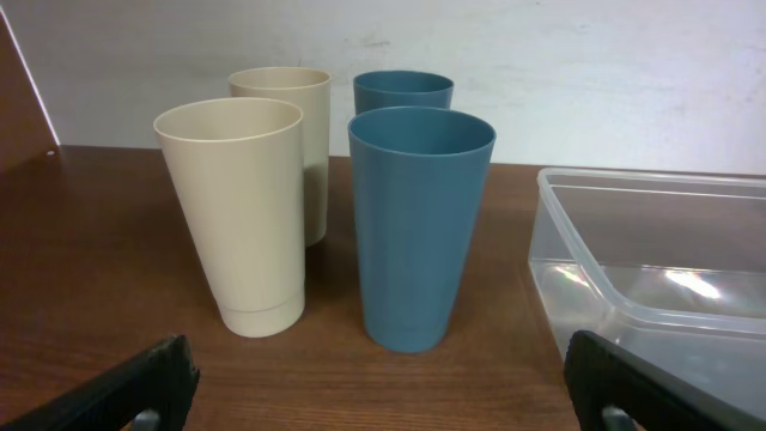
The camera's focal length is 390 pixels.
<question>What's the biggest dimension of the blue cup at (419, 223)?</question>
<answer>Approximately 17.8 cm.</answer>
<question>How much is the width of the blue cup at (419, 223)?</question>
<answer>Approximately 7.4 cm.</answer>
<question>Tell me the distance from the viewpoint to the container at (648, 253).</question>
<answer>Approximately 38.4 cm.</answer>
